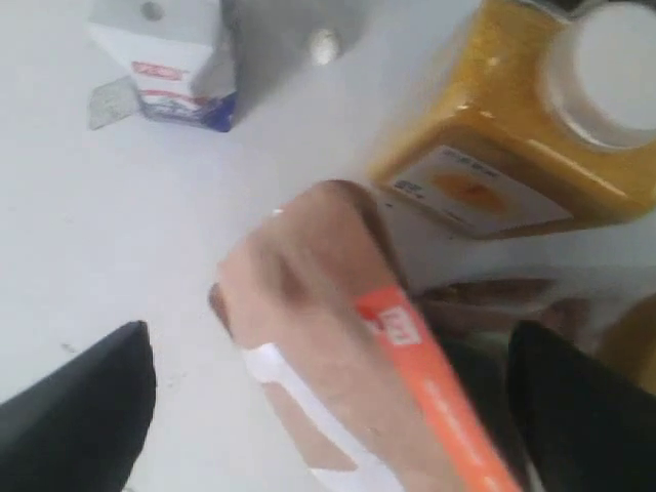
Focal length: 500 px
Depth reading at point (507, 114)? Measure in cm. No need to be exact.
~17 cm
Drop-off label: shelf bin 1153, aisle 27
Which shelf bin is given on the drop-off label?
Shelf bin 1153
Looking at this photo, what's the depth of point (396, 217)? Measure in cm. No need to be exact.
~29 cm
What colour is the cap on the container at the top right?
The cap is white.
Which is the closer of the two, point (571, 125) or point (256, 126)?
Point (571, 125)
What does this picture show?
A blurry view of a white surface holding a brown package with a red strip, a yellowish container with a white cap, and a small white and blue carton, with dark gripper fingers at the bottom edges.
